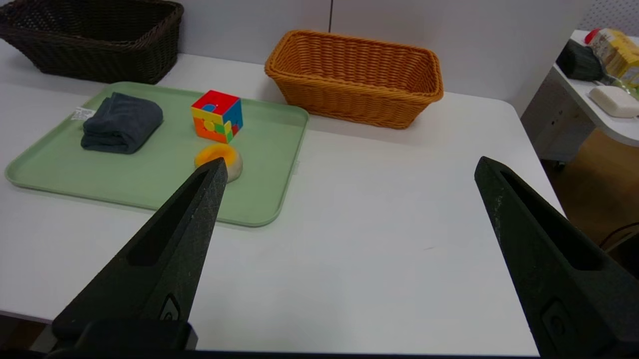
Suppose the orange basket located at column 369, row 91 and the cube located at column 216, row 110 traded containers that were each made to measure. Which would end up with spare room, the orange basket located at column 369, row 91 or the cube located at column 216, row 110?
The cube.
If arms enter from the left and right edges of the photo and the nearer arm always does the grasp, should the right arm take the cube located at column 216, row 110?
No.
If a cloth is pulled across the picture starting from the right edge, which gets covered first: the cube located at column 216, row 110 or the tag located at column 83, row 113?
The cube.
To put the tag located at column 83, row 113 at the image centre by sliding the object itself, should it move left or right?
Right.
Suppose a life-size photo of the cube located at column 216, row 110 is scaled to the real-world size of the orange basket located at column 369, row 91. Does it get reduced?
No.
